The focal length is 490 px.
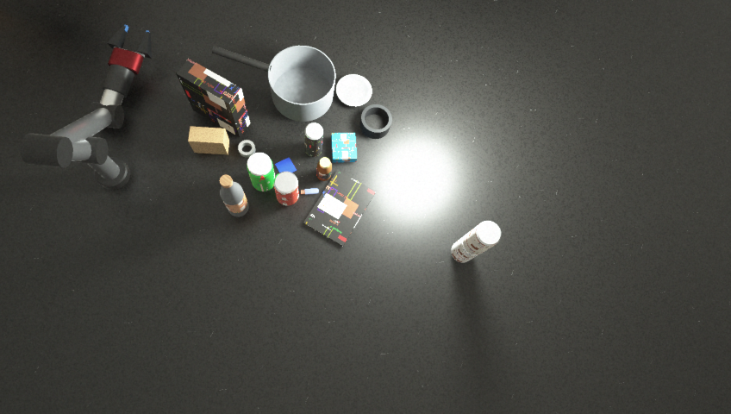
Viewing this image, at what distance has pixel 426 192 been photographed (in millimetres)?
1529

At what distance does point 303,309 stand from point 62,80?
101.2 centimetres

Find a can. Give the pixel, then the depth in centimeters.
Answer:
(286, 188), 135.7 centimeters

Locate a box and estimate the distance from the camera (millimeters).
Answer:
[214,97], 1327 millimeters

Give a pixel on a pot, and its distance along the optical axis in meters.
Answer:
(296, 80), 1.587 meters

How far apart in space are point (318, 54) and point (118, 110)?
610 millimetres

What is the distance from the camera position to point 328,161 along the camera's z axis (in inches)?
55.84

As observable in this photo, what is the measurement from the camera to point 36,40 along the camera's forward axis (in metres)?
1.535

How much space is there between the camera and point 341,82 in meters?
1.588

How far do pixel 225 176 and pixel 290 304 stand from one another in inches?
16.06

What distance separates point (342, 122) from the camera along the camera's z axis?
1567mm

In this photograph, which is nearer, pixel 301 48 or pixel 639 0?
pixel 301 48

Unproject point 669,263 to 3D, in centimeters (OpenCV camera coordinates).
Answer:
(95.2, 17.7, 154.8)

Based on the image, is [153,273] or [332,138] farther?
[332,138]

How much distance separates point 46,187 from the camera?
140.8 centimetres

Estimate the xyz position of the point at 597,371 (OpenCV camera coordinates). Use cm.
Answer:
(67.1, 47.4, 142.7)

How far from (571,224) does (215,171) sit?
1.108 meters

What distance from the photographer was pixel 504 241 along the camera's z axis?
1510 mm

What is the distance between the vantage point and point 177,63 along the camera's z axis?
5.131 feet

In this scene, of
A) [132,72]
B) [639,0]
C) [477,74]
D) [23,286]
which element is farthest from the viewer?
[639,0]
